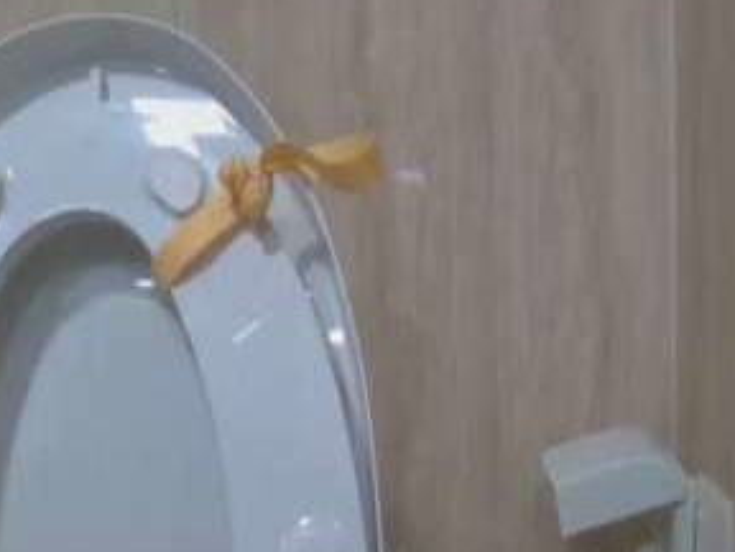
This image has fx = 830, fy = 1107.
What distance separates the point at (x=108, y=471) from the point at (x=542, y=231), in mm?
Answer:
Roughly 403 millimeters
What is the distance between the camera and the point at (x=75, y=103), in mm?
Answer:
Roughly 563 millimeters
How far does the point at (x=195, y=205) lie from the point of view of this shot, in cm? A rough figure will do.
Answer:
Roughly 51 centimeters
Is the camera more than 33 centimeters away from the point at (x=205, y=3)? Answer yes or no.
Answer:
Yes
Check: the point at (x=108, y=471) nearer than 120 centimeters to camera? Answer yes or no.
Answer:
Yes
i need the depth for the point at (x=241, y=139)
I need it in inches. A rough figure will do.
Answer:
Roughly 21 inches
